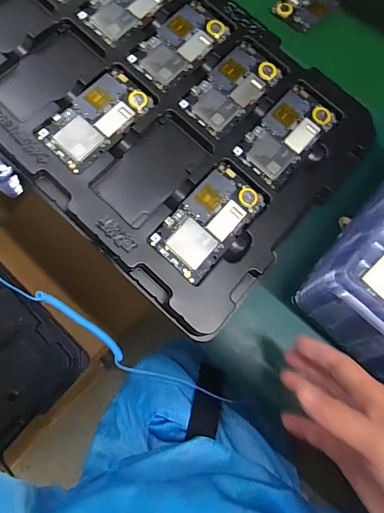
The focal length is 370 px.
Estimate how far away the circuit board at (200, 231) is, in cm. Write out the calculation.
Endpoints: (255, 187), (177, 270)
Physical span ≈ 12.1 cm
Apparent span = √((255 - 177)² + (270 - 187)²) = 114 px
Depth = focal length × physical span / apparent span = 370 × 12.1 / 114 = 39.3 cm
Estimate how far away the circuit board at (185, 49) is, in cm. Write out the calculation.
Endpoints: (142, 75), (213, 14)
Physical span ≈ 11.2 cm
Apparent span = √((213 - 142)² + (75 - 14)²) = 94 px
Depth = focal length × physical span / apparent span = 370 × 11.2 / 94 = 44.1 cm
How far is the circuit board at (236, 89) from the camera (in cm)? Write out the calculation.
Endpoints: (196, 121), (264, 56)
Physical span ≈ 11.2 cm
Apparent span = √((264 - 196)² + (121 - 56)²) = 94 px
Depth = focal length × physical span / apparent span = 370 × 11.2 / 94 = 44.1 cm
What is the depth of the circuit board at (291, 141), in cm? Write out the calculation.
Endpoints: (317, 99), (252, 171)
Physical span ≈ 11.3 cm
Apparent span = √((317 - 252)² + (171 - 99)²) = 97 px
Depth = focal length × physical span / apparent span = 370 × 11.3 / 97 = 43.1 cm
